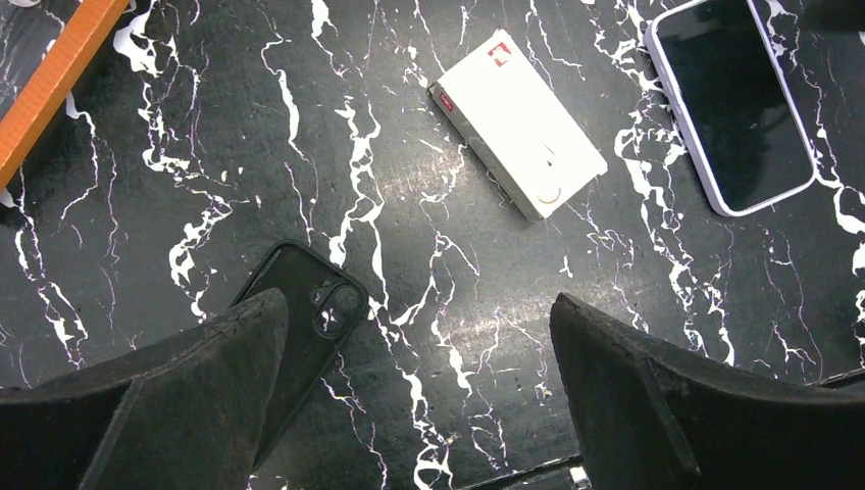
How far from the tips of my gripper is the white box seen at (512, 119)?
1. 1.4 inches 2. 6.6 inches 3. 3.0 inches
2
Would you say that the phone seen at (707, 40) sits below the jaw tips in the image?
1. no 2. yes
1
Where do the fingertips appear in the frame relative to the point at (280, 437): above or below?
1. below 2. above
2
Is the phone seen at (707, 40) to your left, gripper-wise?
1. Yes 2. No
2
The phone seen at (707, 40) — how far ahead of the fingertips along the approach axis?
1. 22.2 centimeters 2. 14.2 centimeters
1
